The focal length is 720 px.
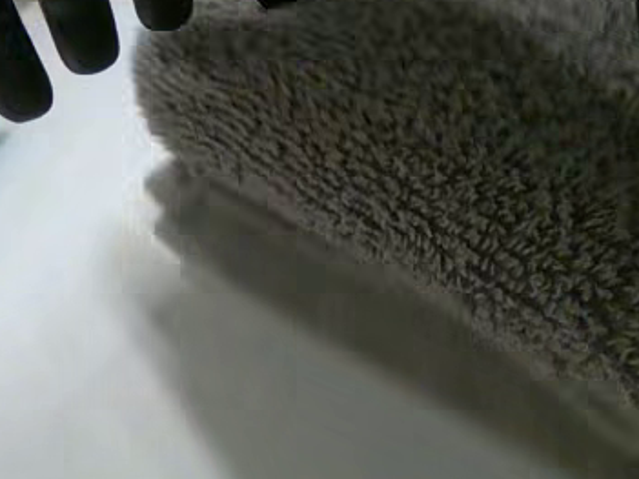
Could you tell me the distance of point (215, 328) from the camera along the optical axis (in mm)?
194

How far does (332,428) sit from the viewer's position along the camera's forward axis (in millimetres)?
158

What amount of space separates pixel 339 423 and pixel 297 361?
2.2 cm

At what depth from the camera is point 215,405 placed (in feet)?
0.571

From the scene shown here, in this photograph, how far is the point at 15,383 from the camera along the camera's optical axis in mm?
214

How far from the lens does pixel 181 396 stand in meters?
0.181

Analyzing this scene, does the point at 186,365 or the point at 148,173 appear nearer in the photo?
the point at 186,365

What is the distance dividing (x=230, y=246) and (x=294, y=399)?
0.065 meters

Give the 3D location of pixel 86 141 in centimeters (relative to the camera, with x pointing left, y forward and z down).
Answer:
(10.4, 31.9, -4.4)

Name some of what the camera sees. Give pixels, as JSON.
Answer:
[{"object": "towel", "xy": [479, 175]}]

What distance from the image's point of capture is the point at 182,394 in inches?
7.13

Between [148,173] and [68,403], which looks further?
[148,173]

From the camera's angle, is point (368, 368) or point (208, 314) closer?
point (368, 368)

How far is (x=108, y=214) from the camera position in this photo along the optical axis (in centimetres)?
26.3

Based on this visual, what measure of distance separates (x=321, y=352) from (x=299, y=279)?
0.027 m

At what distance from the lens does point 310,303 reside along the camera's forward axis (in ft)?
0.614

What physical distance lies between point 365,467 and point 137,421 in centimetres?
6.4

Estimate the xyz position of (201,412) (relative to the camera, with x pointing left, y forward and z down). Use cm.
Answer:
(2.9, 17.4, 4.3)
